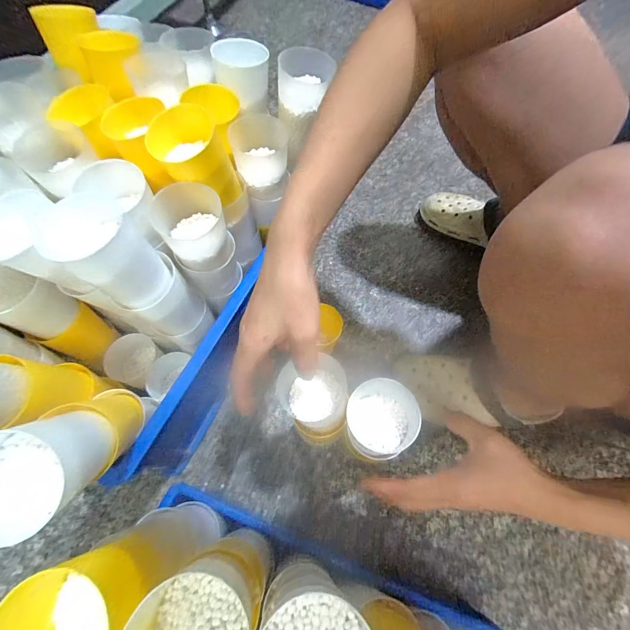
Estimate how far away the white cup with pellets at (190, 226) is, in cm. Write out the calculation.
Edge pixels: (192, 182), (192, 270)
Real size ≈ 8.7 cm
Size in pixels = 270 - 182 = 88 px
Focal length ≈ 320 px
Distance from the camera = focal length × real size / size in pixels = 320 × 8.7 / 88 = 31.6 cm
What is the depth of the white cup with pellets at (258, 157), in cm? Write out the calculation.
Edge pixels: (259, 113), (259, 192)
Real size ≈ 9.3 cm
Size in pixels = 192 - 113 = 79 px
Distance from the camera = focal length × real size / size in pixels = 320 × 9.3 / 79 = 37.7 cm
